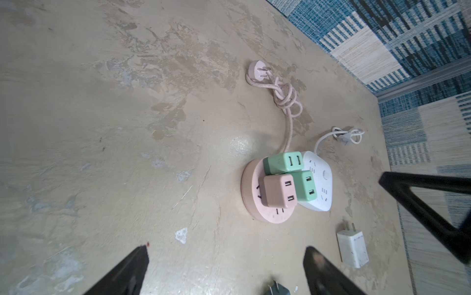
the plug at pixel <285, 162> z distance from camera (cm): 22.9
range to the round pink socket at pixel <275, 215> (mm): 257
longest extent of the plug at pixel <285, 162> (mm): 58
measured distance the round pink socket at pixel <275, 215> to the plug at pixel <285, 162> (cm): 8.6
